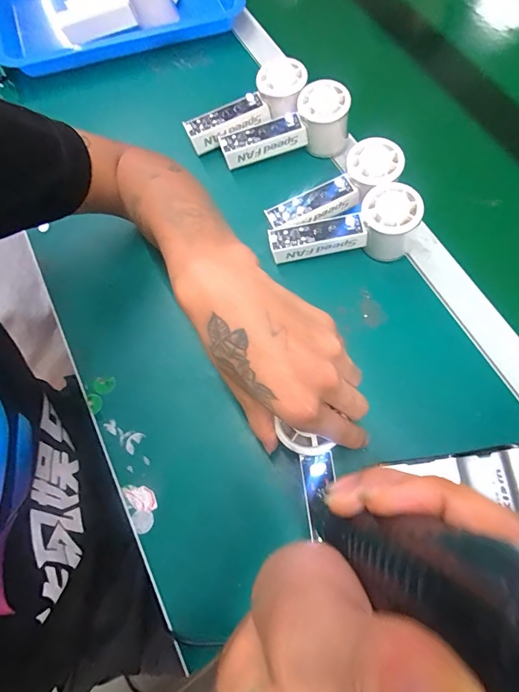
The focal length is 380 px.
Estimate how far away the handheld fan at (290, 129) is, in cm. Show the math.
Endpoints: (229, 169), (350, 95)
Physical size ≈ 16.1 cm
Apparent size = √((350 - 229)² + (169 - 95)²) = 142 px
Distance = focal length · physical size / apparent size = 380 · 16.1 / 142 = 43.1 cm
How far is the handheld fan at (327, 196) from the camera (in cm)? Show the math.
Endpoints: (271, 229), (400, 147)
Physical size ≈ 15.9 cm
Apparent size = √((400 - 271)² + (229 - 147)²) = 153 px
Distance = focal length · physical size / apparent size = 380 · 15.9 / 153 = 39.5 cm
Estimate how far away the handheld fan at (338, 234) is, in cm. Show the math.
Endpoints: (277, 264), (424, 205)
Physical size ≈ 16.1 cm
Apparent size = √((424 - 277)² + (264 - 205)²) = 158 px
Distance = focal length · physical size / apparent size = 380 · 16.1 / 158 = 38.7 cm
